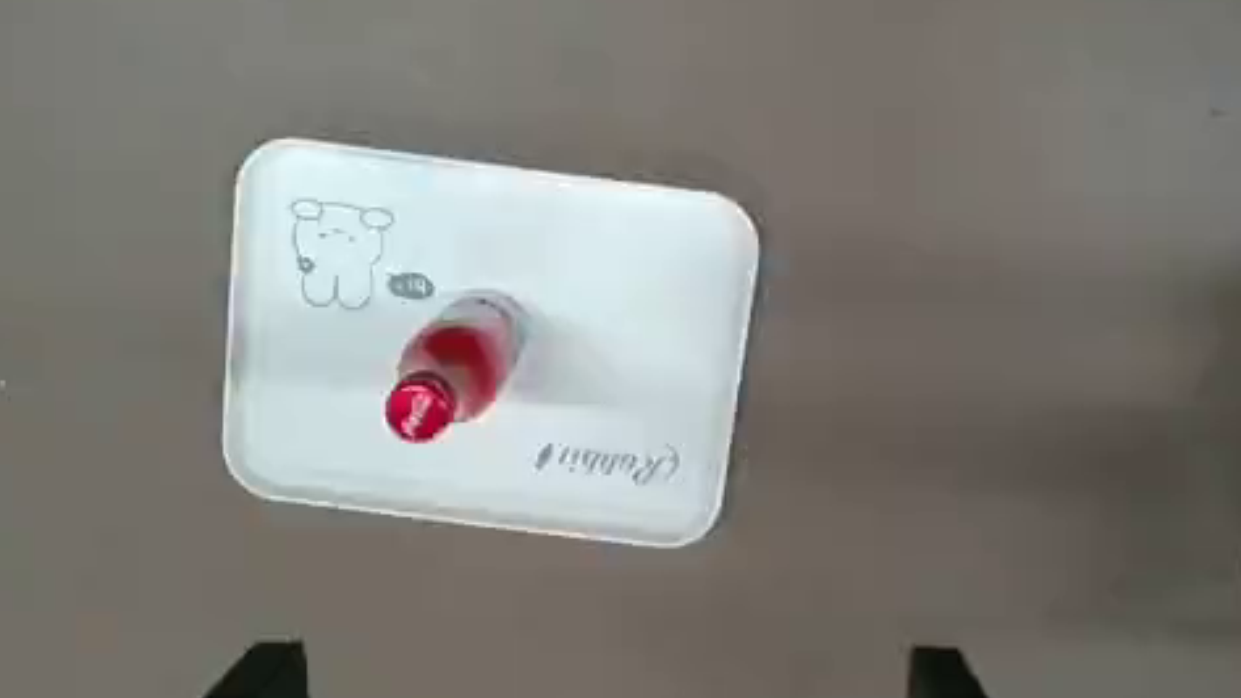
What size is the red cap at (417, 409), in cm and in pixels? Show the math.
Real size ≈ 3.0 cm
Edges: (395, 432), (445, 382)
Size in the image = sqrt((445 - 395)^2 + (432 - 382)^2) = 71 px
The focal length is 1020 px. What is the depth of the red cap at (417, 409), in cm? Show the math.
Depth = focal length * real size / size in the image = 1020 * 3.0 / 71 = 43.1 cm
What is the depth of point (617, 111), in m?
0.594
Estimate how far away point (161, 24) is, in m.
0.581
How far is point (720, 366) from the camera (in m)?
0.620
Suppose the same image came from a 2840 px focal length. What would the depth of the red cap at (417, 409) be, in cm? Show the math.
Depth = focal length * real size / size in the image = 2840 * 3.0 / 71 = 120.0 cm
